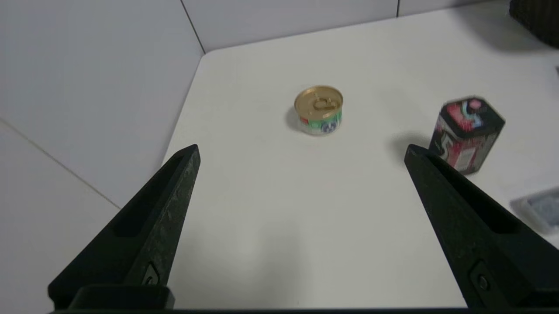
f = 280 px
Input: What depth would a depth sensor at the camera report for the surface at x=132, y=151? (in cm)
Output: about 37.8 centimeters
Input: From the camera's point of view, is the surface at x=308, y=102 or the surface at x=252, y=221 farther away?
Output: the surface at x=308, y=102
Input: whats closer to the camera the surface at x=309, y=19 or the surface at x=295, y=187
Output: the surface at x=295, y=187
Input: What's the depth of the surface at x=84, y=173 in this frame? (in cm)
Output: about 30.4 centimeters
Input: Guess how far the surface at x=483, y=160 is from the lens. (in cm)
Output: about 28.8 centimeters
Input: Straight-line distance, the surface at x=483, y=160 to the surface at x=84, y=173? (in cm)
Output: about 42.2 centimeters
